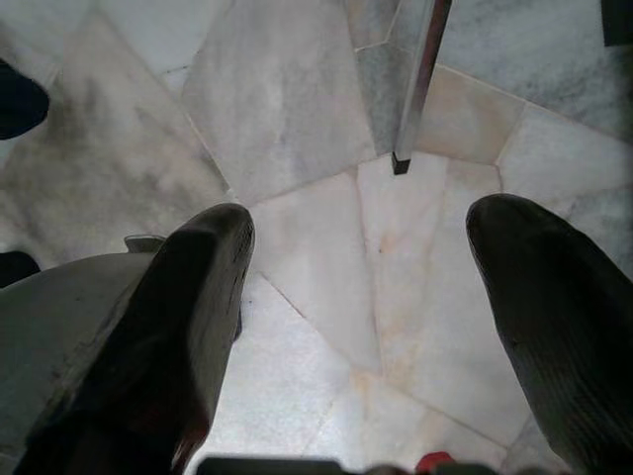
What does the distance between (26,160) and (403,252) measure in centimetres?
59.1

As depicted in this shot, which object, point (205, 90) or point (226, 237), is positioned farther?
point (205, 90)

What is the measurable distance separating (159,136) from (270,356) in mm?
379

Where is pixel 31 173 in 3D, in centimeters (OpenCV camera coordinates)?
(-43.6, -8.8, 59.2)

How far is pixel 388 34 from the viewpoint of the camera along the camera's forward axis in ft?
2.023

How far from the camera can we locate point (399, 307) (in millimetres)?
651

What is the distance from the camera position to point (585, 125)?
2.157ft

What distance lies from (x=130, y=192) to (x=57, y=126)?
0.468 feet

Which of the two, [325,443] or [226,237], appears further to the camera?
[325,443]

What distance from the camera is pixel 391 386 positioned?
0.641 meters

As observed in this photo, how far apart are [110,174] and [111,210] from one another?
54 millimetres

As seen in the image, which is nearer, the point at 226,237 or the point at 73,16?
the point at 226,237

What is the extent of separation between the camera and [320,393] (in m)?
0.634

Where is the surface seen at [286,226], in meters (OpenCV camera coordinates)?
(-0.056, -0.011, 0.623)

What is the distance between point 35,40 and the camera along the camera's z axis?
0.585m

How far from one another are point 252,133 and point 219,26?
0.166m

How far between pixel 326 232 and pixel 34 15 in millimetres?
536

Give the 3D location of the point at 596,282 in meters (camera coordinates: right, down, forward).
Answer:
(0.043, 0.008, 0.063)

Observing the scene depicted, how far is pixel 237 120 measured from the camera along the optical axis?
0.610 meters

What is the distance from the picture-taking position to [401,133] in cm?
56.1

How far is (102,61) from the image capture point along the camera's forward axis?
59.2 cm
